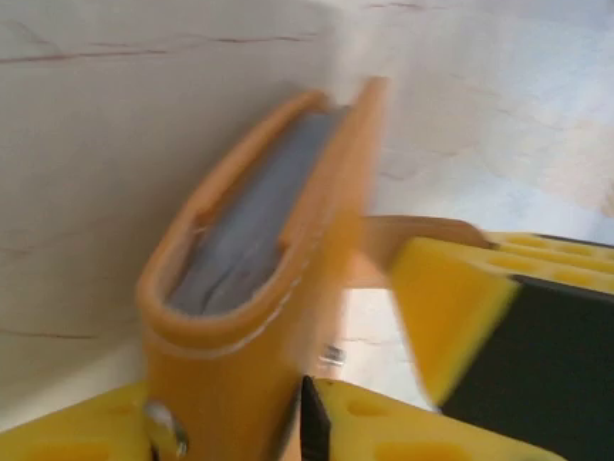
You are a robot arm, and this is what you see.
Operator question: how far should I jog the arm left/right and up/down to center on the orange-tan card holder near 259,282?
right 0.002 m and up 0.029 m
